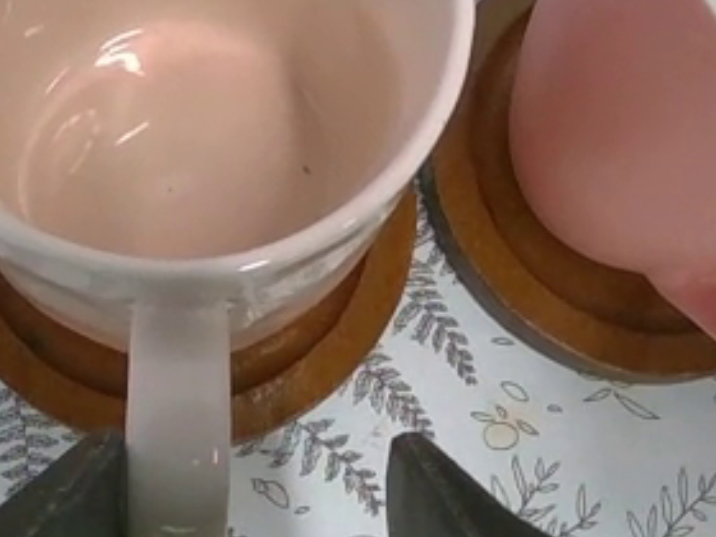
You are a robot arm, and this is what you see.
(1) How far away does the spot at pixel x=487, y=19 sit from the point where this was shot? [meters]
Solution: 0.247 m
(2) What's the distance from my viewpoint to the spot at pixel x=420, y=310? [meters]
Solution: 0.235 m
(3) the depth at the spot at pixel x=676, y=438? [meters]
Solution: 0.237 m
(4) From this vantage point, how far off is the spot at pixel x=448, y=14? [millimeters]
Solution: 146 mm
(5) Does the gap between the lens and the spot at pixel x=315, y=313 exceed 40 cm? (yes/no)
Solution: no
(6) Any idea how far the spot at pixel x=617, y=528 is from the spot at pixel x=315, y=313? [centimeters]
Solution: 8.5 cm
